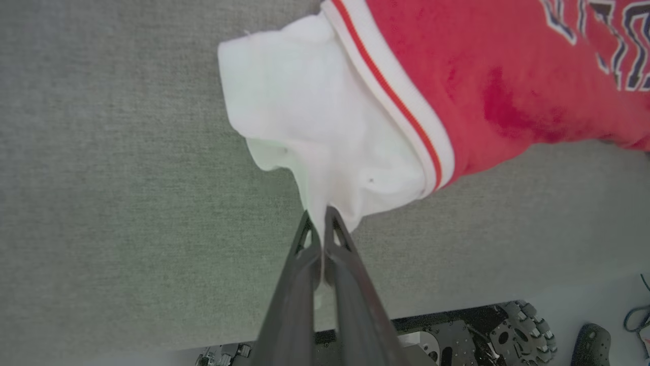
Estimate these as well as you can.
Given the surface at <418, 250> and the surface at <153, 168>, the farther one from the lens is the surface at <418, 250>.
A string stretched from the surface at <418, 250> to the surface at <68, 152> would measure 7.1 inches.
Of the surface at <68, 152> and the surface at <350, 267>, nearest the camera position is the surface at <350, 267>.
In this image, the depth of the surface at <151, 215> is roughly 4.5 inches.
Seen from the camera, the surface at <270, 263> lies at a depth of 5.2 inches.
Along the camera's viewing axis, the surface at <69, 165> is 4.0 inches out.
